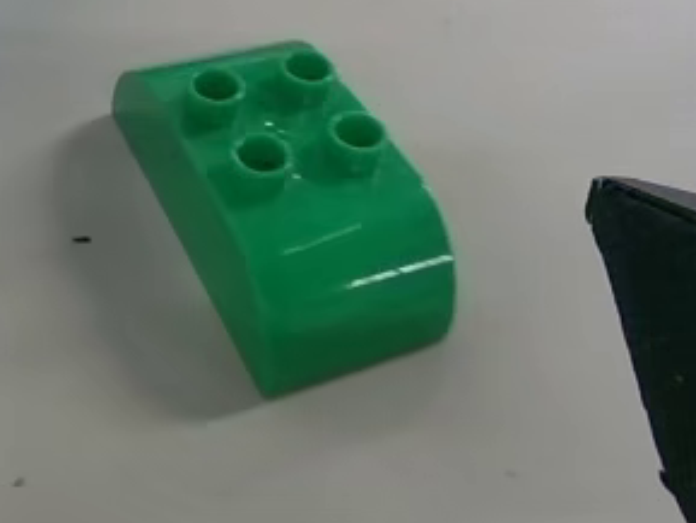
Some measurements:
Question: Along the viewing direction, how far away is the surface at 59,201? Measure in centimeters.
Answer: Somewhere near 14.4 cm.

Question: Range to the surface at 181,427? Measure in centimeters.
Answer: It's 12.3 cm away.

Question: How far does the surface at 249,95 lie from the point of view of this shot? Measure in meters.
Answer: I'd estimate 0.141 m.

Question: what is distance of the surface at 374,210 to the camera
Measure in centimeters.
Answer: 13.2 cm from the camera.

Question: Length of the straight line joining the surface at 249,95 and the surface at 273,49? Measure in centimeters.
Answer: 1.3 cm or so.

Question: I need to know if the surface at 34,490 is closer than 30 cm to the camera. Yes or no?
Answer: Yes.

